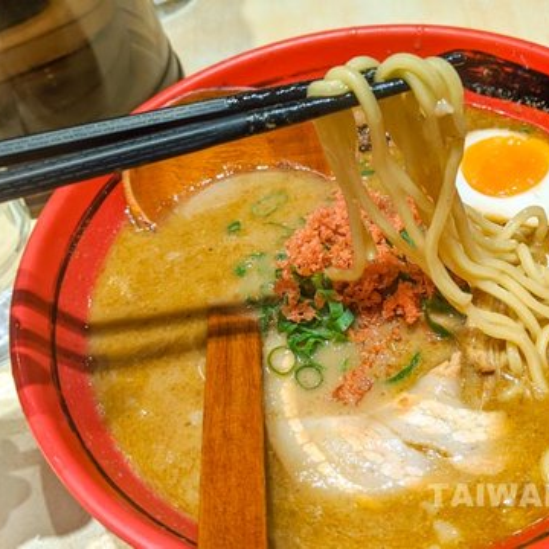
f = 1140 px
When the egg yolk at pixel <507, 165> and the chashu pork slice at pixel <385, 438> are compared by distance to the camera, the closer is the chashu pork slice.
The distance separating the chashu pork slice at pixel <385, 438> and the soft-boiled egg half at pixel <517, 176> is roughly four inches.
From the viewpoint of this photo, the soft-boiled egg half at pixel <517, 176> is fifteen inches away.
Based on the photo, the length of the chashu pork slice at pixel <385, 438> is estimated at three inches.
